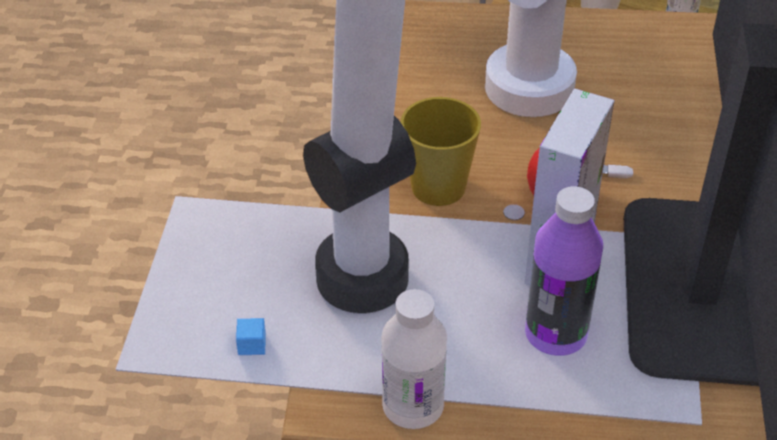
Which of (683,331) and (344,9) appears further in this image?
(683,331)

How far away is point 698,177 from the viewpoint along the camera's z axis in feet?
4.094

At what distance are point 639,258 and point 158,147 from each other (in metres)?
1.260

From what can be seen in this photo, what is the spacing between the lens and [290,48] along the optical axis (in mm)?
2425

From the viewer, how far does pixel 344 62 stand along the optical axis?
3.042 ft

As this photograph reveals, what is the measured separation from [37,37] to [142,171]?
479 millimetres

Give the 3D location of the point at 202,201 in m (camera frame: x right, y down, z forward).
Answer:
(-0.185, -0.019, 1.222)

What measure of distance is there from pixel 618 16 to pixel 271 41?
112.2cm

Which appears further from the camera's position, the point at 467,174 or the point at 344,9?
the point at 467,174

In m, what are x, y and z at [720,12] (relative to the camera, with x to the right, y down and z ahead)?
(0.327, -0.204, 1.205)

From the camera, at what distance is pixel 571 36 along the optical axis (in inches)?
55.80

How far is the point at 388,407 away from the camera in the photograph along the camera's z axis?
102.5 centimetres

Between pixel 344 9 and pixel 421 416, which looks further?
pixel 421 416

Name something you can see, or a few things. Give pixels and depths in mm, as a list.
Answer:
- plug (618, 171): 1242 mm
- coin (514, 212): 1210 mm

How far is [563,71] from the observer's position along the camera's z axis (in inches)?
51.78

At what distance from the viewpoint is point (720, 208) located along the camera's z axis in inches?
40.40

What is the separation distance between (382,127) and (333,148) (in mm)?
47

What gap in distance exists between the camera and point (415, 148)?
3.819 feet
